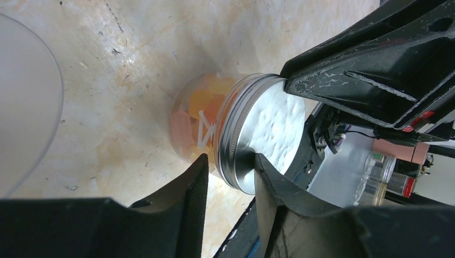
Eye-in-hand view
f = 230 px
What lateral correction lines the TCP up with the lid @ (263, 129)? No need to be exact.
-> Right by 2 cm.
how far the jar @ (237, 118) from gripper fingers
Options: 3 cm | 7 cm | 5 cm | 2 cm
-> 3 cm
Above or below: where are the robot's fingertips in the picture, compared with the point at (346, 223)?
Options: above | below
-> above
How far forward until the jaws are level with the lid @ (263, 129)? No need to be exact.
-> 1 cm.
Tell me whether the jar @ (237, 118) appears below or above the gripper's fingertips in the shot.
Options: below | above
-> above
